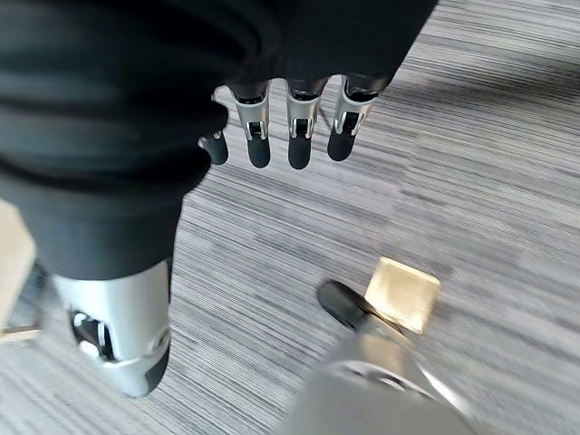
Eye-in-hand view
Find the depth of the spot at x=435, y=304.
About 554mm.
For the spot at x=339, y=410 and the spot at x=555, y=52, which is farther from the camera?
That's the spot at x=555, y=52.
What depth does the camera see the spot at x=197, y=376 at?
The spot at x=197, y=376 sits about 609mm away.
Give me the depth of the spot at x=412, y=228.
Approximately 586mm.
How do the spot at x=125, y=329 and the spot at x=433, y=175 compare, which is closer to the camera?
The closer one is the spot at x=125, y=329.
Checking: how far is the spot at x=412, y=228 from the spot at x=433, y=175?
Roughly 120mm in a straight line.
